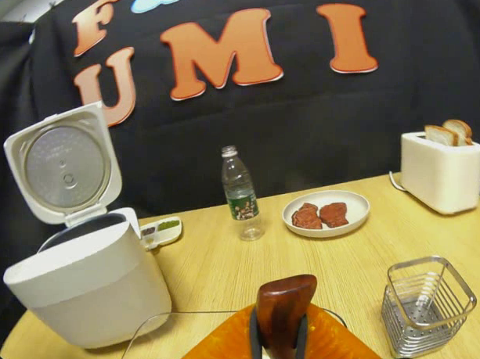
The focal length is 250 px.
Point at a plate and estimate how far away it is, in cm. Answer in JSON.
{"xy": [357, 205], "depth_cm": 58.5}
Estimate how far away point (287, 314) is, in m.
0.105
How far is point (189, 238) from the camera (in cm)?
60.8
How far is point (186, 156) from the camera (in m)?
0.793
